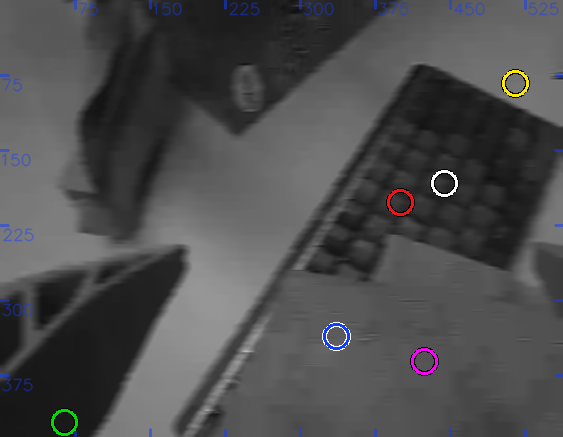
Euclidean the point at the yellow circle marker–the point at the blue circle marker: 25.5 centimetres
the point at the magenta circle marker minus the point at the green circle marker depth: 22.1 centimetres
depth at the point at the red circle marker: 34.2 centimetres
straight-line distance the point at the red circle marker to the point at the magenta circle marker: 10.1 centimetres
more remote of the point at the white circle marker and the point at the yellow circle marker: the point at the yellow circle marker
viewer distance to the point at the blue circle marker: 31.2 centimetres
